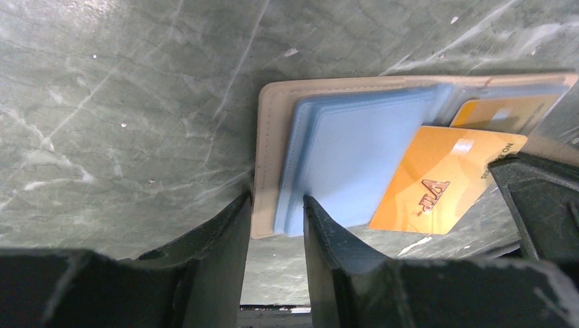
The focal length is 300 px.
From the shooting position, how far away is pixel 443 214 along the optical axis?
0.18m

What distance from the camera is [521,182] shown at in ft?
0.48

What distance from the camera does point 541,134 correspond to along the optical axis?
0.590 ft

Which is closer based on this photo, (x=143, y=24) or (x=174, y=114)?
(x=143, y=24)

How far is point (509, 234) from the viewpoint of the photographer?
0.30m

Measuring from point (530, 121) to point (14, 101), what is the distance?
22.7 centimetres

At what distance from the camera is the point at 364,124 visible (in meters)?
0.12

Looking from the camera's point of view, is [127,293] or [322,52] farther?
[322,52]

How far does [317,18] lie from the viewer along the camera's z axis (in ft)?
0.31

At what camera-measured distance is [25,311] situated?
0.03 m

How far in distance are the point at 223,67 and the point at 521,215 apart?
165 mm

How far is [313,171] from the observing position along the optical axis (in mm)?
135

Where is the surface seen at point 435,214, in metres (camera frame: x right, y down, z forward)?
(0.090, 0.030, 0.179)

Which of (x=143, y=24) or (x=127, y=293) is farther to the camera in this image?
(x=143, y=24)

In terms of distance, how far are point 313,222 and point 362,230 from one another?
118 mm

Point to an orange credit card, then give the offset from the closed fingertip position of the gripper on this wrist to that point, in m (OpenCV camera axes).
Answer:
[444,184], offset (0.091, -0.007, 0.011)

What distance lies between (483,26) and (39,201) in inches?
7.50

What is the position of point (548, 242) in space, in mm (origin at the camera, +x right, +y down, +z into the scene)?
(133, 39, 149)
